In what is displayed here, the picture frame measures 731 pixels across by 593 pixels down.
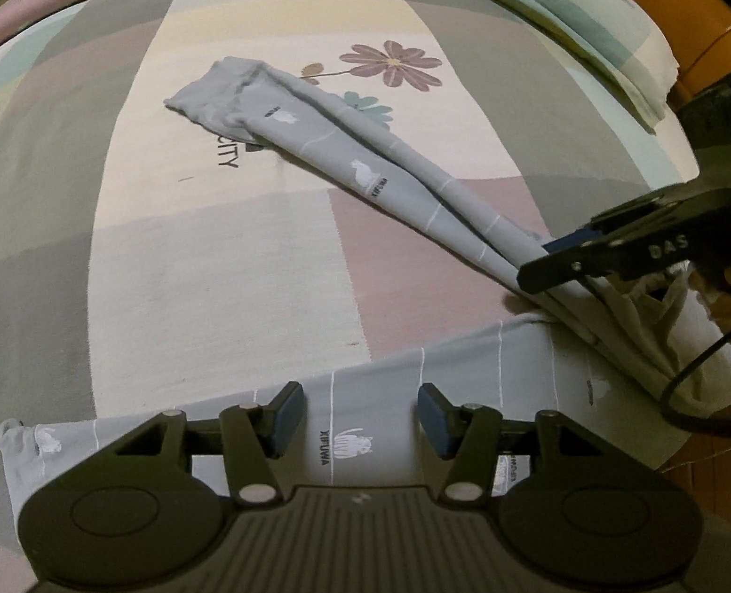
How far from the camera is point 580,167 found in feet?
0.99

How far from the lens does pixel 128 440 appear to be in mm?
70

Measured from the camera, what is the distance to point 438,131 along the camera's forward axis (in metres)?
0.28

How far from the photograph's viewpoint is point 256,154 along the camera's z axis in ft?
0.77

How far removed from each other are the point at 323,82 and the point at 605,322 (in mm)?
311

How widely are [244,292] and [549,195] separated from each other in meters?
0.26

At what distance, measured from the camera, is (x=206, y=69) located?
0.864 feet

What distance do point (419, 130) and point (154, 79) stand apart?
0.27 meters

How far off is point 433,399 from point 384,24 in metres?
0.44

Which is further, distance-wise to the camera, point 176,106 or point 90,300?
point 176,106

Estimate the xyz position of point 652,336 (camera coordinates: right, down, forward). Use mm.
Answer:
(246, 32, 223)

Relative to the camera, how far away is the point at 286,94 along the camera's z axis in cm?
26.3

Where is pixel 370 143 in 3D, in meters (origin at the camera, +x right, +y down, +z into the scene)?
(0.004, -0.116, 0.248)

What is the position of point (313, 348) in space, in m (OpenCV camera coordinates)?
(-0.029, 0.029, 0.194)

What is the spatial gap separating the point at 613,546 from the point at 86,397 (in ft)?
0.79

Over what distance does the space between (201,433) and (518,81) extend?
465 millimetres

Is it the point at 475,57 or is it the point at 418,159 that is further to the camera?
the point at 475,57

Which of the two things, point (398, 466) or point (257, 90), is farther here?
point (257, 90)

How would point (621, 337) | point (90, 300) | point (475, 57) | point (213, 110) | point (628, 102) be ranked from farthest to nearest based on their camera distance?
point (628, 102) > point (475, 57) > point (213, 110) > point (621, 337) > point (90, 300)

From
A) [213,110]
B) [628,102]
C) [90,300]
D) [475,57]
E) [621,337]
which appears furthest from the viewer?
[628,102]

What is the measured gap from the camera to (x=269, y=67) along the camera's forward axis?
26.9cm

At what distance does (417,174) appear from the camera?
0.790ft

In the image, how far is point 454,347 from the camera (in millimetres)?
206
